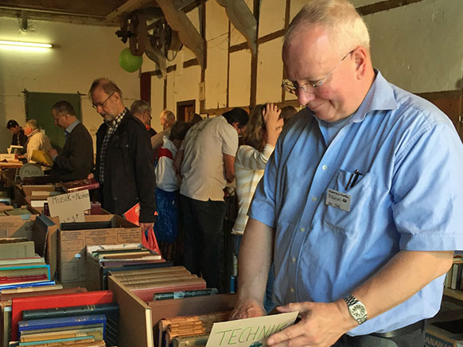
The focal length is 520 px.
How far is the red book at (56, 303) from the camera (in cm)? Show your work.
Opposite edges: (10, 330), (111, 291)
Real size ≈ 32.9 cm
Size in pixels = √((111 − 10)² + (330 − 291)²) = 108 px
Distance = focal length × real size ÷ size in pixels = 520 × 32.9 ÷ 108 = 158.4 cm
